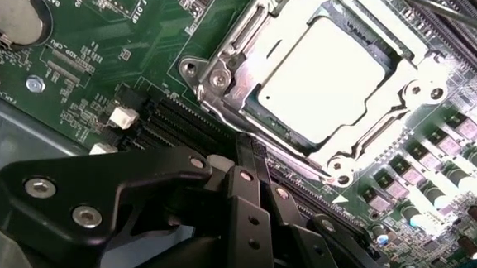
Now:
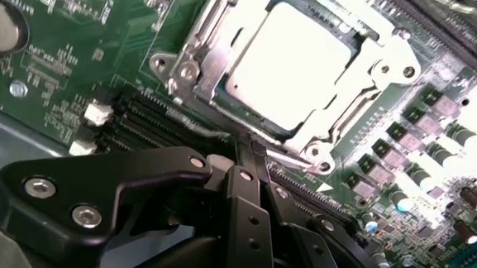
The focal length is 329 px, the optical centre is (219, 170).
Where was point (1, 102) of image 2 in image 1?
[14, 96]
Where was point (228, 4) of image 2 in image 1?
[269, 14]
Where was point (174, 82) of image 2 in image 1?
[203, 88]
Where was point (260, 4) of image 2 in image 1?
[302, 17]
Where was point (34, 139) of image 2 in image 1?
[49, 137]
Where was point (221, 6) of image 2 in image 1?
[262, 16]
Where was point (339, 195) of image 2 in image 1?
[353, 207]
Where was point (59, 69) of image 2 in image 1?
[81, 67]
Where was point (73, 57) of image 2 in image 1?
[98, 55]
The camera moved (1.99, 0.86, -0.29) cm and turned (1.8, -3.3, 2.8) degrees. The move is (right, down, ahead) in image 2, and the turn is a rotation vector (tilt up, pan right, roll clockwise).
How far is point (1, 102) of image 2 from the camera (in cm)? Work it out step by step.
In image 1: (14, 96)
Lens distortion: small
Without the rotation = (14, 96) rotated by (-1.8, 3.3, -2.8) degrees = (38, 118)
Disparity in x = 38 - 1 = 37 px
Pixels from centre = 38 - 219 = -181 px
Depth = (focal length × move right - pixels from centre × move ahead) / disparity = (329 × 1.99 - (-181) × (-0.29)) / 37 = (654.71 - 52.49) / 37 = 602.22 / 37 = 16.3 cm
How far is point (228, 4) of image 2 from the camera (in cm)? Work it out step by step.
In image 1: (269, 14)
Lens distortion: small
Without the rotation = (269, 14) rotated by (-1.8, 3.3, -2.8) degrees = (280, 22)
Disparity in x = 280 - 228 = 52 px
Pixels from centre = 280 - 219 = 61 px
Depth = (focal length × move right - pixels from centre × move ahead) / disparity = (329 × 1.99 - 61 × (-0.29)) / 52 = (654.71 - (-17.69)) / 52 = 672.4 / 52 = 12.9 cm
